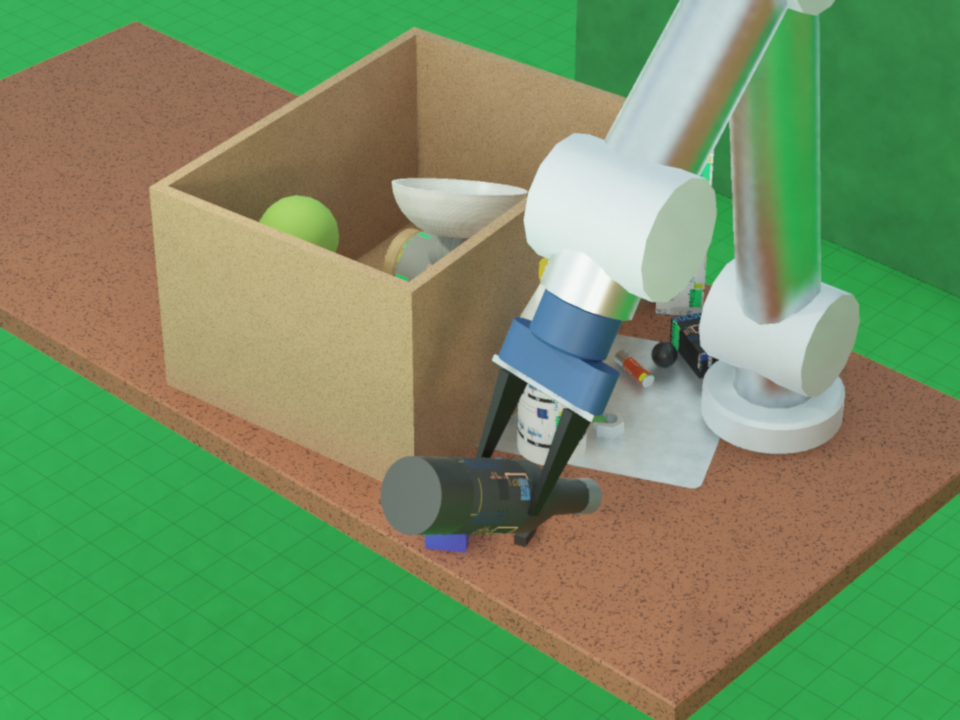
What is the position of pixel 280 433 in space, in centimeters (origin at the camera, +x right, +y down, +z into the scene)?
(-18.7, 6.9, 218.9)

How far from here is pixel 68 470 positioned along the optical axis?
3193 mm

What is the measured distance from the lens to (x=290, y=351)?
6.968ft

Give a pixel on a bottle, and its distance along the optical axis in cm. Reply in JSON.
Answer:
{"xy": [476, 496], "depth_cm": 178.7}

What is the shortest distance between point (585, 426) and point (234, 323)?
45.6 centimetres

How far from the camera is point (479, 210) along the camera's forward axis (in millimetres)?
2178

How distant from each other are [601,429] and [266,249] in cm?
36.1

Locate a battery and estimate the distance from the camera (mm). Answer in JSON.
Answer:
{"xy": [634, 368], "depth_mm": 2260}

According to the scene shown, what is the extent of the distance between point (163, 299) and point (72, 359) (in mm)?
168

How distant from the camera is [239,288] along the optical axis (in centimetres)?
212.5

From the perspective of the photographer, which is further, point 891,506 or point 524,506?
point 891,506

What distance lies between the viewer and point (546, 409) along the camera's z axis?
6.948 ft

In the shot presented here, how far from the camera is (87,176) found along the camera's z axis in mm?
2586

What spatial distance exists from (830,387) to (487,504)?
52.0 centimetres

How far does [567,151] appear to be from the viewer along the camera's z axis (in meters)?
1.792

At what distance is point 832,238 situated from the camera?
3673mm

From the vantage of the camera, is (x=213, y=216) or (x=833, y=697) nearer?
(x=213, y=216)

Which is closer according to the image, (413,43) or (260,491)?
(413,43)

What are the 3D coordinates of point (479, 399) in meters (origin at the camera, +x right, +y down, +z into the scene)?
(0.000, 0.036, 2.153)
